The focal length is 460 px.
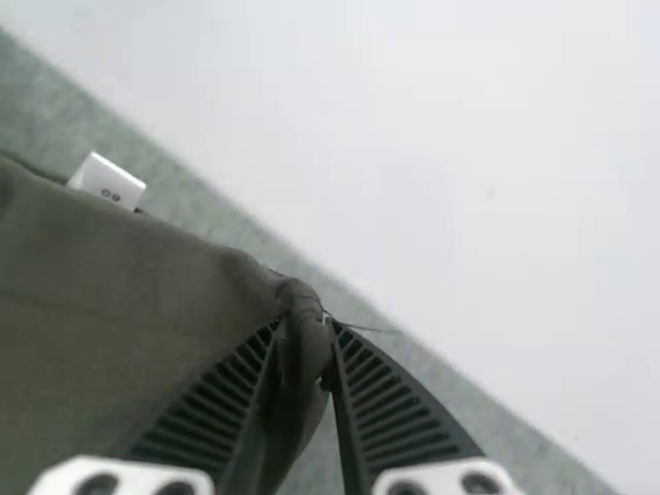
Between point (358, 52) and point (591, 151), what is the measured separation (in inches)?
6.45

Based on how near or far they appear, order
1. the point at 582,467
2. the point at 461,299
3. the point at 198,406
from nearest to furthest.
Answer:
the point at 198,406, the point at 461,299, the point at 582,467

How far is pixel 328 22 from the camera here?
0.968ft

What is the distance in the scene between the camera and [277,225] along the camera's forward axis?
0.339 metres

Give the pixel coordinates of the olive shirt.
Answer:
[113, 308]

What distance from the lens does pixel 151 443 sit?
79 mm

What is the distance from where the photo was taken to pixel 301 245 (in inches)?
13.50

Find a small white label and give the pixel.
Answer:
[108,184]

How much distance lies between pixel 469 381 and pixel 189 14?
342 mm

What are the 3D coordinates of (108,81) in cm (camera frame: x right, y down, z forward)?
(-15.6, -11.2, 31.5)

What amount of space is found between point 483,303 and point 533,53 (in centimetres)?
18.0

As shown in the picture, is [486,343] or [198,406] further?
[486,343]

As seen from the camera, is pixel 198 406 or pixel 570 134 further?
pixel 570 134

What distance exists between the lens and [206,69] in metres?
0.320

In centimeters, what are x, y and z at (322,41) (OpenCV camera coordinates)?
(-1.2, -13.4, 30.2)

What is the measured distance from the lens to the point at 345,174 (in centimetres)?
33.8

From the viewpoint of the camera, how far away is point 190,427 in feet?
0.278

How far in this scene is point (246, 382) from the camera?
0.102m

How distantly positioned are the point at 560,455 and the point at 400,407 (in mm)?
391
